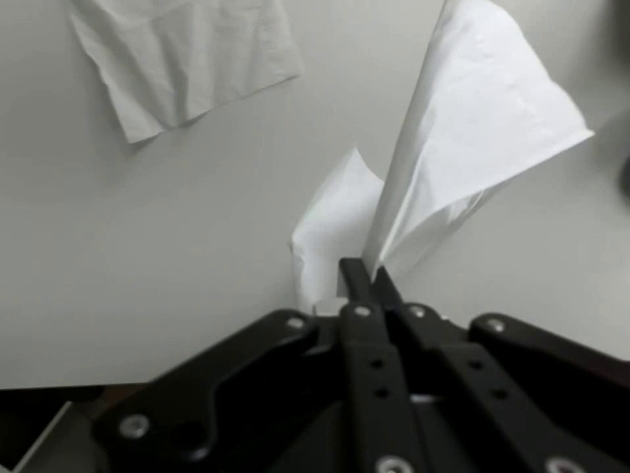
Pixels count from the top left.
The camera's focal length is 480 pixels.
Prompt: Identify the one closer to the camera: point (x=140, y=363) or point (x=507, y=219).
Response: Point (x=507, y=219)

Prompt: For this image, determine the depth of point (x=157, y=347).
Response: 66.4 cm

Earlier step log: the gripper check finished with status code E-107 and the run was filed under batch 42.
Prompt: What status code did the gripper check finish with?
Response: E-107

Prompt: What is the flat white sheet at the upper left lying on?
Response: A pale grey surface

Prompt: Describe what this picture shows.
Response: A black gripper with visible screws is pinching a thin white sheet above a pale surface, with another white sheet lying at the upper left.

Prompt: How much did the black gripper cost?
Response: The photo can't tell that

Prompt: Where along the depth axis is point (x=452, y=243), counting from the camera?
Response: 56.5 cm

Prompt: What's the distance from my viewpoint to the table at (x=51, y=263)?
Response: 62.3 cm

